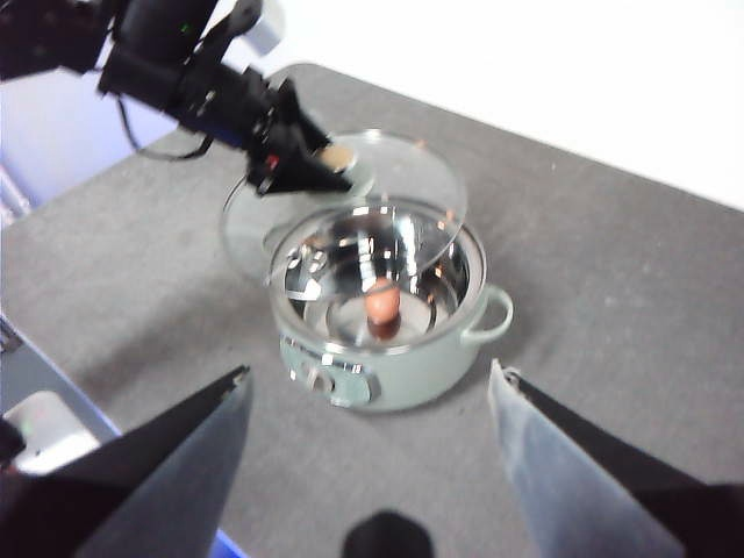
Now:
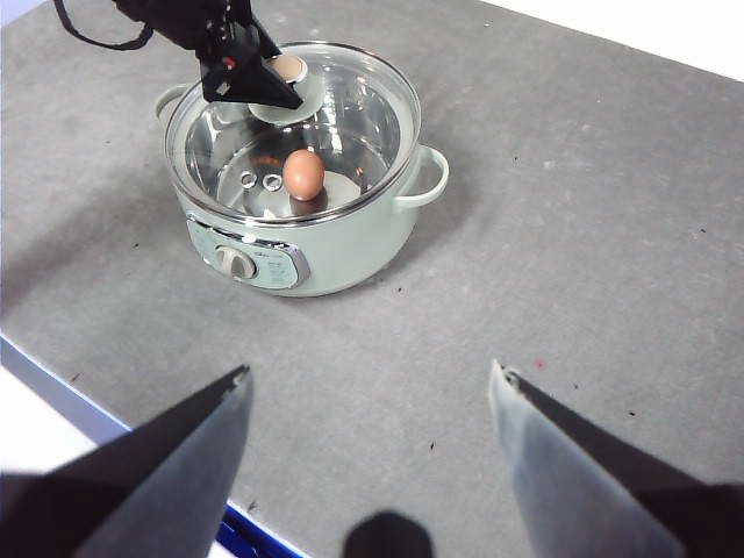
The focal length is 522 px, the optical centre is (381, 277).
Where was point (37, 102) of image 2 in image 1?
[160, 216]
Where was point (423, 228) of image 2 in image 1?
[487, 354]
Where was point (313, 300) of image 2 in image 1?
[381, 416]
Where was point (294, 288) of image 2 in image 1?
[366, 404]
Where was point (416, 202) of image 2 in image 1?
[482, 337]
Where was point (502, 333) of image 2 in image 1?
hidden
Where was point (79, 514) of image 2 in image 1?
on the gripper
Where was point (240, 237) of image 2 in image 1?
[321, 355]
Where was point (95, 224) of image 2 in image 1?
[198, 328]
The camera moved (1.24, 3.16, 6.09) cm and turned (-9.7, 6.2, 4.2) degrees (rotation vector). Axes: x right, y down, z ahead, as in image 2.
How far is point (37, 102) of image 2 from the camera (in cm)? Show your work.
In image 1: (160, 216)
Lens distortion: small
Corrected for the turn = (160, 216) rotated by (9.7, -6.2, -4.2) degrees = (73, 138)
Shift in x = 73 - 37 = 36 px
Pixels from centre = 73 - 381 = -308 px
Depth = (focal length * move right - pixels from centre * move ahead) / shift = (522 * 1.24 - (-308) * 6.09) / 36 = (647.28 - (-1875.72)) / 36 = 2523 / 36 = 70.1 cm
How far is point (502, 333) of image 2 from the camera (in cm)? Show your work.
In image 1: hidden, so can't triangulate
Depth by eye: about 52.2 cm
